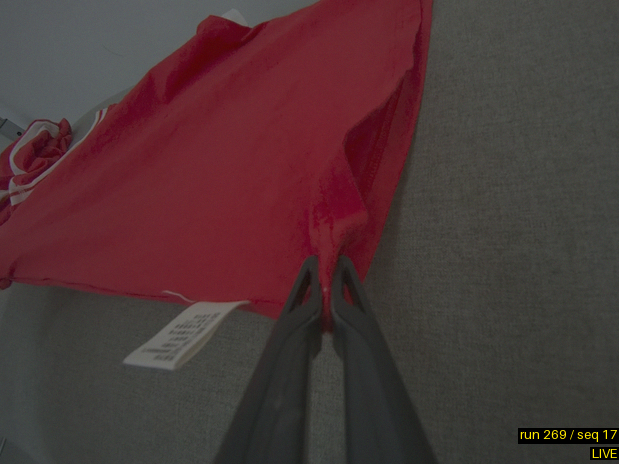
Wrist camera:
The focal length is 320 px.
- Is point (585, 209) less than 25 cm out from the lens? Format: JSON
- {"estimate": true}
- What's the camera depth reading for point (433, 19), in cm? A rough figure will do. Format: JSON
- {"estimate_cm": 20}
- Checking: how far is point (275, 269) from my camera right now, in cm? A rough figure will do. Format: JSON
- {"estimate_cm": 16}
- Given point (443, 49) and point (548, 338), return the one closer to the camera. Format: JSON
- {"estimate": "point (548, 338)"}
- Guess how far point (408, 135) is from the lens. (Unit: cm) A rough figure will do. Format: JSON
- {"estimate_cm": 16}
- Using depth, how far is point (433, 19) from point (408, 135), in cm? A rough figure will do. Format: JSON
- {"estimate_cm": 10}
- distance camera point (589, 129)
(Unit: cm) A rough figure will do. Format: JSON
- {"estimate_cm": 12}
